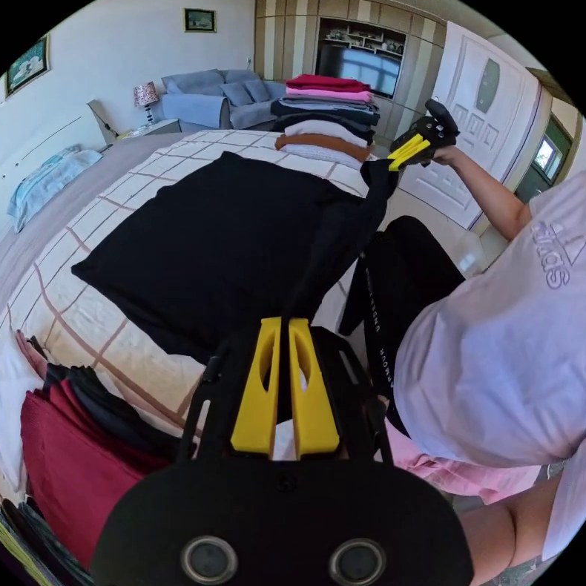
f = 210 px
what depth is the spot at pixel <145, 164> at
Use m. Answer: Somewhere near 0.742m.
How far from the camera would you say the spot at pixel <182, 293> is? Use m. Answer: It's about 0.354m away.
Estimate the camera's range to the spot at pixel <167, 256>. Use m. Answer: It's 0.405m away.
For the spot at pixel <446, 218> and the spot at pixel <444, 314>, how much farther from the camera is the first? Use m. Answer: Roughly 1.666m farther from the camera.
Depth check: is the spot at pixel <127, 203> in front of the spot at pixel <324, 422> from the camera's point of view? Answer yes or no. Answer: No.
